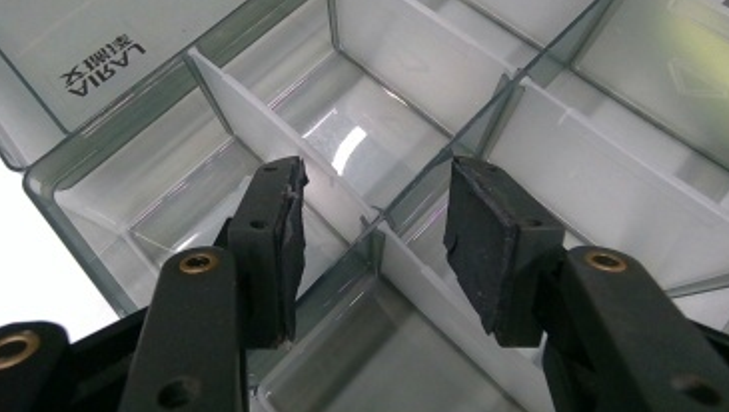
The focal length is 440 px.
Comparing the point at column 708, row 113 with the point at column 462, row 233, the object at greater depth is the point at column 708, row 113.
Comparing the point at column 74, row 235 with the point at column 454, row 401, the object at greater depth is the point at column 454, row 401.
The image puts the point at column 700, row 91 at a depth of thirteen centimetres.
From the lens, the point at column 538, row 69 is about eleven centimetres away.
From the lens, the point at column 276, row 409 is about eleven centimetres away.
